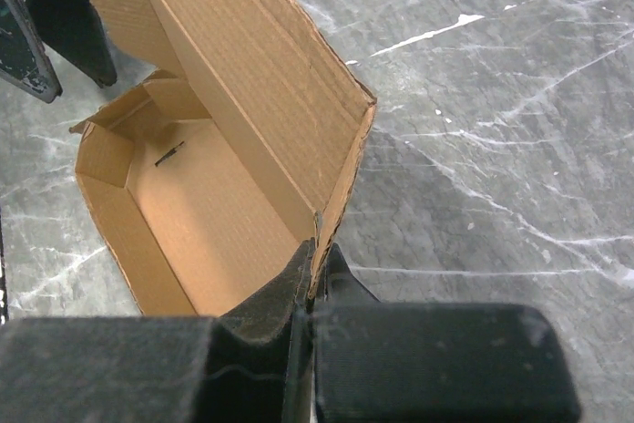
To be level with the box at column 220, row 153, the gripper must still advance 15 cm.
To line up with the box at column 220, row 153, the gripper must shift left.
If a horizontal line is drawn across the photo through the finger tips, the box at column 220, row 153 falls above it.
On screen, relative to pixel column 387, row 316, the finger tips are higher.
